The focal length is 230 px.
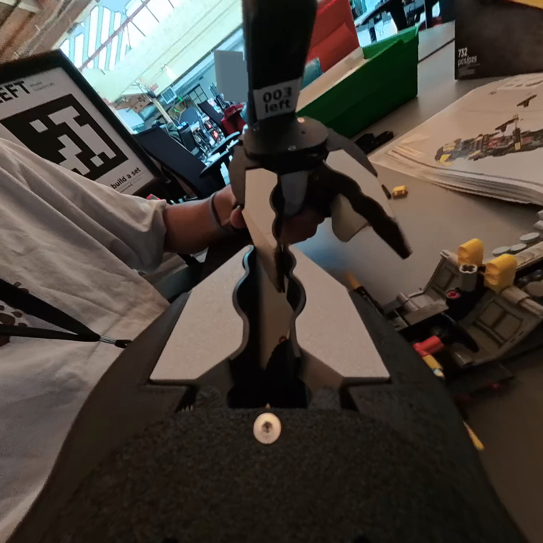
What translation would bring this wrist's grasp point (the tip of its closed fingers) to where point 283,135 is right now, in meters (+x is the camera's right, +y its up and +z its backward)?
(0.011, 0.099, -0.040)

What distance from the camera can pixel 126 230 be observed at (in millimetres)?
375

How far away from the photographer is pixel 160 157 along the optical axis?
115.8cm

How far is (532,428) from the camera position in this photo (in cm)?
11.1

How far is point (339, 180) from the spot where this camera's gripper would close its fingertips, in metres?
0.079

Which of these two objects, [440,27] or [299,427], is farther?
[440,27]

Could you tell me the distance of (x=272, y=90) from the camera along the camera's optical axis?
0.177m

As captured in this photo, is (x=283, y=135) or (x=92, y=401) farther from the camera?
(x=283, y=135)

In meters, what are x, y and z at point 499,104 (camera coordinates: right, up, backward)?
(0.293, 0.215, -0.293)

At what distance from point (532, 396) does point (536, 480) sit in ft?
0.121

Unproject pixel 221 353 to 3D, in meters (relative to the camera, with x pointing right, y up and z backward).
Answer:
(-0.015, -0.025, -0.070)

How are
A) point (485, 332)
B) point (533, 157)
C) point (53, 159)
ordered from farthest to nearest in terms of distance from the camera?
point (53, 159) → point (533, 157) → point (485, 332)

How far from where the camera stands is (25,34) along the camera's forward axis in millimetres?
3452

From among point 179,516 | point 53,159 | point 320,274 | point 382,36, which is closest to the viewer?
point 179,516

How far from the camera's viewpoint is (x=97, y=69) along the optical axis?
15.364ft

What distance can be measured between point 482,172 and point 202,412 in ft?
0.989

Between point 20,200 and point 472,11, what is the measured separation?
0.662 m

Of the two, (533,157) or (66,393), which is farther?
(66,393)

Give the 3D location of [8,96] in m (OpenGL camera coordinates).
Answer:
(-0.492, 0.327, -0.426)

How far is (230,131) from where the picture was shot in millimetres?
2871

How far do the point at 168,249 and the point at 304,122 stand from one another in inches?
14.31

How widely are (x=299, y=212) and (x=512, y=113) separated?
28.4 centimetres

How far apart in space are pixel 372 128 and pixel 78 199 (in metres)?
0.533

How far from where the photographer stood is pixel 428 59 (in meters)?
0.559

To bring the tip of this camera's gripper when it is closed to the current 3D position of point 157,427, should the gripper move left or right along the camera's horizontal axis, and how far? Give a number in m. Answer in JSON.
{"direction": "left", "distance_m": 0.024}

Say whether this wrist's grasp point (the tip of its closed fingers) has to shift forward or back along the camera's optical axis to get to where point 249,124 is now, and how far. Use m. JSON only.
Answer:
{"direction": "forward", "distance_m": 0.060}

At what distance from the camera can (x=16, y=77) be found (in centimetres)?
43.4
